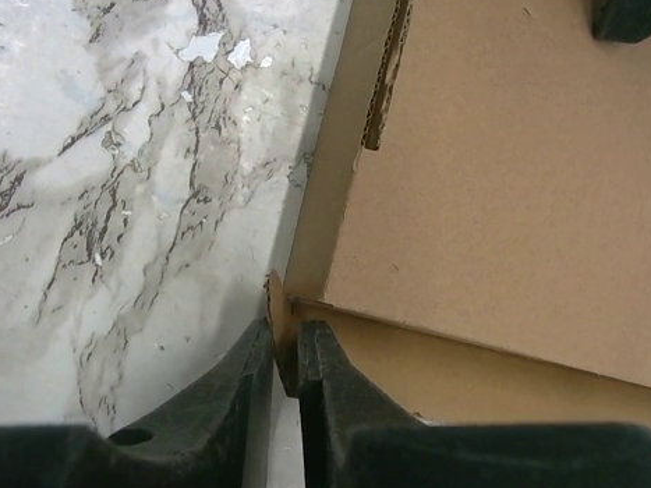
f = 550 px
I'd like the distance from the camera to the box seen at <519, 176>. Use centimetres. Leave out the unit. 15.3
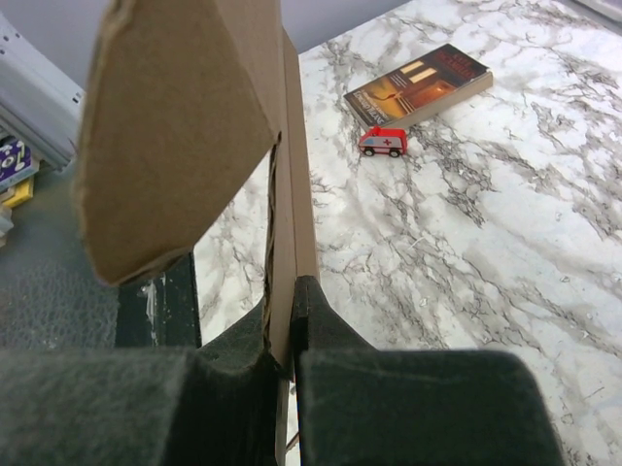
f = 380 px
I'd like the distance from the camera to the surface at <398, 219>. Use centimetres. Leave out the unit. 49.6
